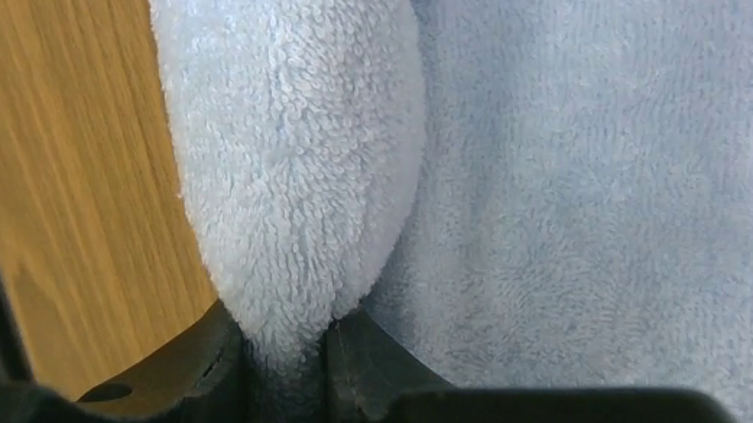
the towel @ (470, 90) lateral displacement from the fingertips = Right: 4 cm
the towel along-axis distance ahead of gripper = 2 cm
